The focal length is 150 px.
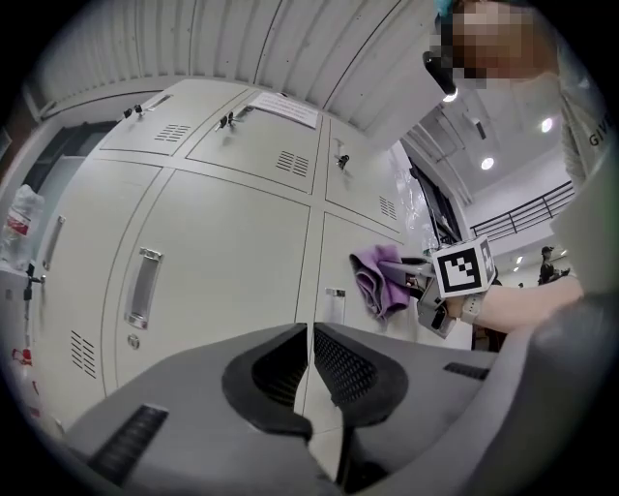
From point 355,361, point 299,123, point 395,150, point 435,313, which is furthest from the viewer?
point 395,150

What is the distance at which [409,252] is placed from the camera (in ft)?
1.25

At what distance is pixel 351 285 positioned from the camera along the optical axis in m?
0.26

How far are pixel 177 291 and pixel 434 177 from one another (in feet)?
17.60

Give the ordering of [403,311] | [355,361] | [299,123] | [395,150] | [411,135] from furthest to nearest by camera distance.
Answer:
[411,135]
[395,150]
[299,123]
[403,311]
[355,361]

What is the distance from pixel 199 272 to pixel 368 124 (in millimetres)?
1893

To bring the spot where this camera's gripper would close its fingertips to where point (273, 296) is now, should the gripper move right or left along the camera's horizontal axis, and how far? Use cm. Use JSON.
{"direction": "left", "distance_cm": 6.2}

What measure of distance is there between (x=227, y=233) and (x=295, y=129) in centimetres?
35.2

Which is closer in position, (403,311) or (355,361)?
(355,361)

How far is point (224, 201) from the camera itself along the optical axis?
212 mm

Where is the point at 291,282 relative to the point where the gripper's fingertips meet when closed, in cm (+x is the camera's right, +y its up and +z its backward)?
(-3.7, 0.1, -11.0)

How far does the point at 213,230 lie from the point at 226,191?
7.4 cm

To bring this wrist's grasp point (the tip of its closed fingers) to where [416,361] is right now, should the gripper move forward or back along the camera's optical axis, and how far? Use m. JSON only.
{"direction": "back", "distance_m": 0.063}

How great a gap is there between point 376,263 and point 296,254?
0.16 meters

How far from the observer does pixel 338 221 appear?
0.30 m

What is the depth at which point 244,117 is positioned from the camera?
0.935 feet

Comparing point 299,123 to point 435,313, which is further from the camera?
point 299,123

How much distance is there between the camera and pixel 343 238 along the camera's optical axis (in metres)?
0.29

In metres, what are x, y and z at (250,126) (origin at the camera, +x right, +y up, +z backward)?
(-0.146, 0.301, -0.284)

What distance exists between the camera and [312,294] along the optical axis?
0.750 ft

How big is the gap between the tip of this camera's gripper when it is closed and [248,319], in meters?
0.12

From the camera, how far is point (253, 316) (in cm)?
18.3

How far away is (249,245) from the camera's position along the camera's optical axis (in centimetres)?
21.0

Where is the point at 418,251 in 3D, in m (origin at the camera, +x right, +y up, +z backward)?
(0.445, -0.013, -0.523)

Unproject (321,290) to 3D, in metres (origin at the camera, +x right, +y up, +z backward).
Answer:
(0.019, -0.070, -0.236)

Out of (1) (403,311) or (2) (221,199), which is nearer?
(2) (221,199)

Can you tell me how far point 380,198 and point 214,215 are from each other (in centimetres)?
41.9
